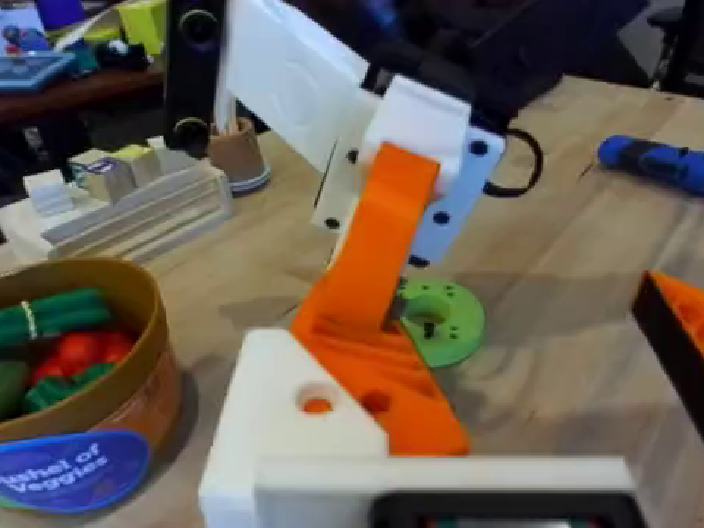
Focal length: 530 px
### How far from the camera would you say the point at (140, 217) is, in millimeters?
It's 529 mm away.

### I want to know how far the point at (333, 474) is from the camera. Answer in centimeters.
Close to 8.2 cm.

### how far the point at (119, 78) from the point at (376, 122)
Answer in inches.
Just about 56.8 in.

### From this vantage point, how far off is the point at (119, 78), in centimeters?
Roughly 141.7 cm.

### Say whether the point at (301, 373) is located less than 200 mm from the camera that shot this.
Yes

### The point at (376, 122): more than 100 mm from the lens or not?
Yes

